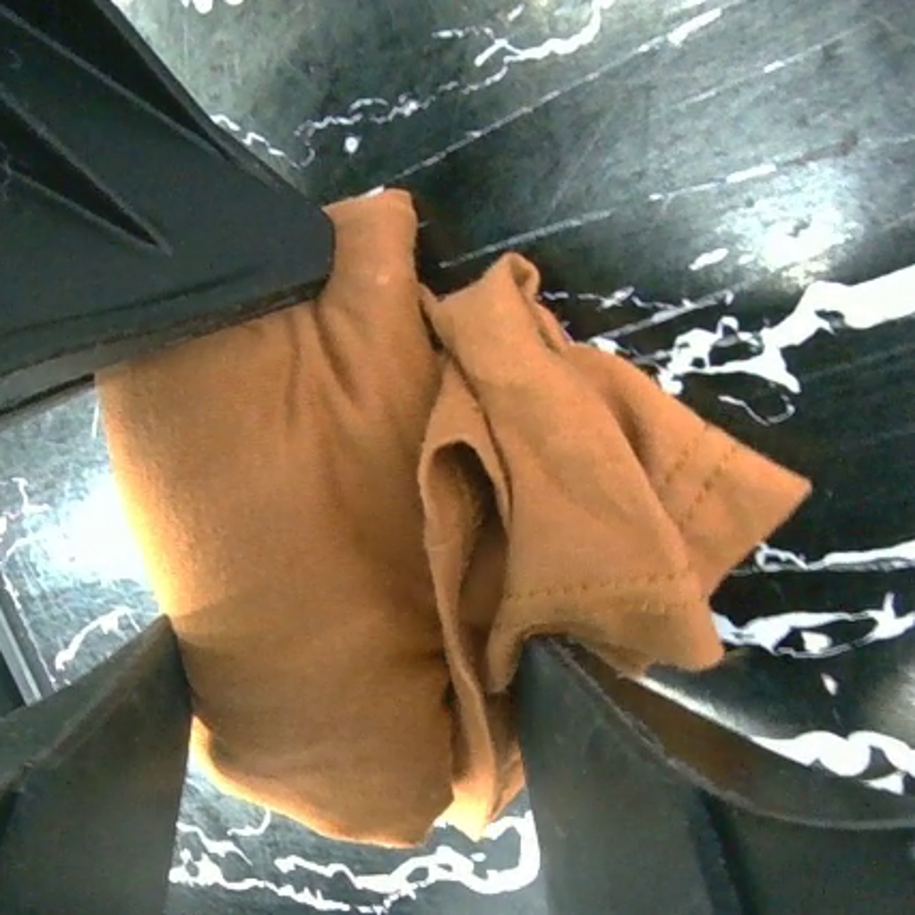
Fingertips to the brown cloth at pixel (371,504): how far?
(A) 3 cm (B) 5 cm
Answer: A
